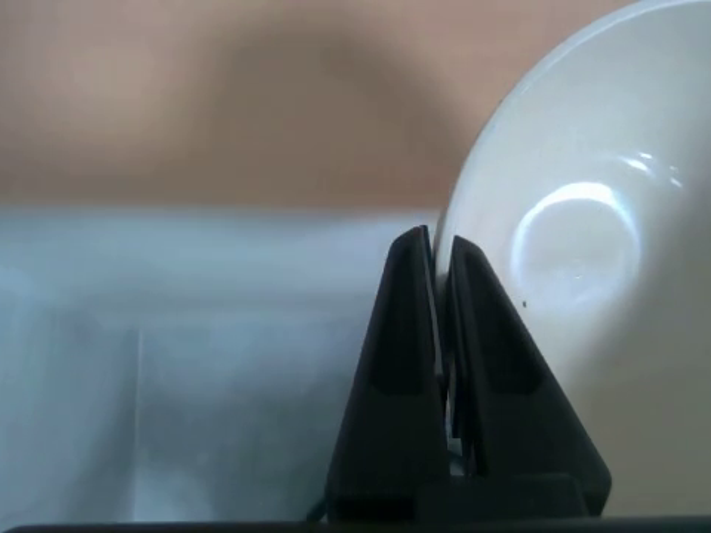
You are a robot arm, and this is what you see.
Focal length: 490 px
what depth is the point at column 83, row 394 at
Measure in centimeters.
Around 67.0 cm.
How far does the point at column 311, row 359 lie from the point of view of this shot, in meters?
Around 0.951 m.
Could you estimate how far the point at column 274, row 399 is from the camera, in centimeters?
Around 93.1 cm.
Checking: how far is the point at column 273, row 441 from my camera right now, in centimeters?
Around 92.1 cm.
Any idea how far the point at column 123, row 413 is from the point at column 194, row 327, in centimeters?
Around 18.1 cm.
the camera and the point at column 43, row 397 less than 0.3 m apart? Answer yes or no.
No.
